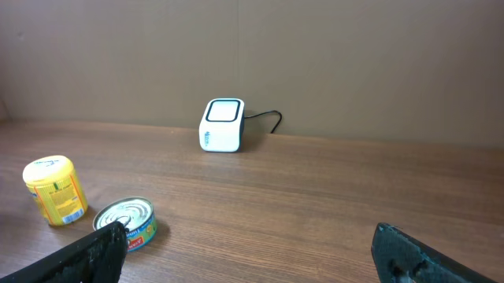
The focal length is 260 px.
**Which side of the yellow can at (50, 174) is the midpoint between the tin can at (130, 211) and the yellow can at (50, 174), right or left?**
right

**Suppose someone mistakenly exchanged the positions of the tin can at (130, 211) and the yellow can at (50, 174). Would the tin can at (130, 211) end up on the left or right of the yellow can at (50, 174) from this camera's view?**
left

